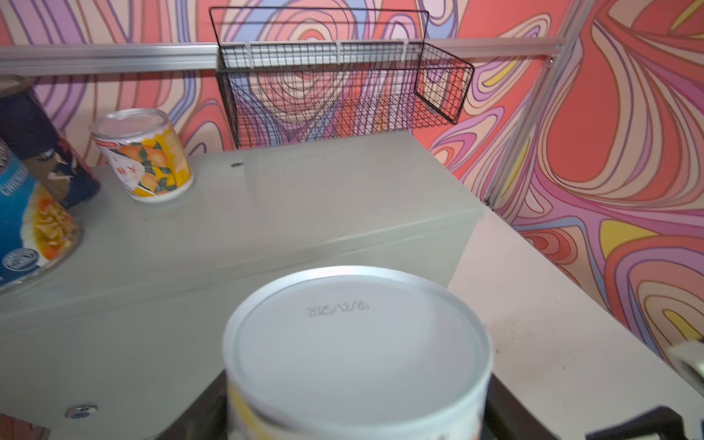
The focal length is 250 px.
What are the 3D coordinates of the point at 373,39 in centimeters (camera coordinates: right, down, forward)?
(3.6, -32.5, 48.6)

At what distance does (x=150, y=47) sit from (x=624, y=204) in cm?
96.1

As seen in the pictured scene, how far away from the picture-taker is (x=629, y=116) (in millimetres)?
530

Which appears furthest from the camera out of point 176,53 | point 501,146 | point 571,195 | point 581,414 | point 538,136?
point 501,146

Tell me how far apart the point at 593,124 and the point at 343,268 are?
790 mm

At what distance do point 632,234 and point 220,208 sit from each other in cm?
83.6

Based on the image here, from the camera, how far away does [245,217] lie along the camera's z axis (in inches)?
10.36

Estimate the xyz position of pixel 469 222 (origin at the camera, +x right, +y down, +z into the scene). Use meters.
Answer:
(0.138, 0.008, 0.297)

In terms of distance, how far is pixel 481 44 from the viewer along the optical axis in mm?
524

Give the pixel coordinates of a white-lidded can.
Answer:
[355, 343]

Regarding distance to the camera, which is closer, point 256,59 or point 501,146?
point 256,59

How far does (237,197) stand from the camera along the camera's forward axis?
0.286m

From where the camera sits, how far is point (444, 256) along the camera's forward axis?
32.8 centimetres

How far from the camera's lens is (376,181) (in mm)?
317

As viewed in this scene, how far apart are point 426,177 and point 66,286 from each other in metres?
0.364

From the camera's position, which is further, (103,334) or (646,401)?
(646,401)

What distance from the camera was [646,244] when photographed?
21.33 inches

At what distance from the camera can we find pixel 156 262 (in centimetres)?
21.7
